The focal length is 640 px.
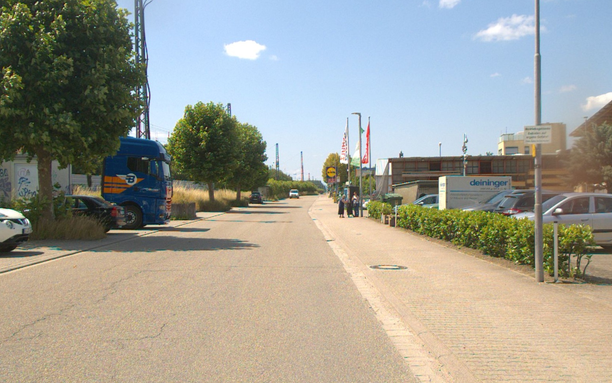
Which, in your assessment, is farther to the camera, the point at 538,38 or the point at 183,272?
the point at 183,272

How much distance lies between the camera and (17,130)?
19.3 m

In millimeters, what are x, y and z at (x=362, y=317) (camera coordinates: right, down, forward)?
(715, 1529, 8105)

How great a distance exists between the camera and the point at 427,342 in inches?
264

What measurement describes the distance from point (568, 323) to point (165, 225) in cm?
2491

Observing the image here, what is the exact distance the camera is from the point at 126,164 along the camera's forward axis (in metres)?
27.1

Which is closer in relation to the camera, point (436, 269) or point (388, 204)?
point (436, 269)

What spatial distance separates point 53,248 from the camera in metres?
17.3

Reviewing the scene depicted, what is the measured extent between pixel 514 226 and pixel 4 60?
1482 cm

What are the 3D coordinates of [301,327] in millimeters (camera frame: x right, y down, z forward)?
(-54, 1498, 7354)

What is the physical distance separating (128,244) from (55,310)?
11.0 meters

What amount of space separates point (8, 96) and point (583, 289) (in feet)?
51.1

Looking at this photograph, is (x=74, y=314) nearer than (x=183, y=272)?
Yes

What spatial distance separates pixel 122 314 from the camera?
8134 millimetres

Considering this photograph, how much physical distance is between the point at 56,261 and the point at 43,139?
5.70 metres

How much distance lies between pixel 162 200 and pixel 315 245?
1013 cm

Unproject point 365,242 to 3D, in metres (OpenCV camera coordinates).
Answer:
(1.85, 1.51, 19.78)

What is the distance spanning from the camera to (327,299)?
31.0ft

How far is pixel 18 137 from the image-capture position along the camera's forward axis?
18916mm

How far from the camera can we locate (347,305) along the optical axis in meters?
8.98

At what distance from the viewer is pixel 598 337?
6.74 m

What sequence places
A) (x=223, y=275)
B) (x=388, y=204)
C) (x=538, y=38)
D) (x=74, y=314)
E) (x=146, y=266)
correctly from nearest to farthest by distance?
(x=74, y=314)
(x=538, y=38)
(x=223, y=275)
(x=146, y=266)
(x=388, y=204)

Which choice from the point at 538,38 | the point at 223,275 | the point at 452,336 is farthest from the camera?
the point at 223,275
